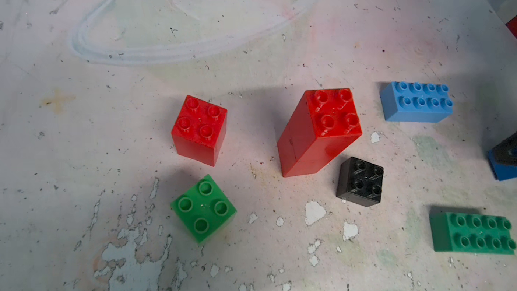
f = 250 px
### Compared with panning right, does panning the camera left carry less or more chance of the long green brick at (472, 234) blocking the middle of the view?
less

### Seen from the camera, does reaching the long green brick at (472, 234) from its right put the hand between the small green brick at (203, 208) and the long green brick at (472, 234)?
no

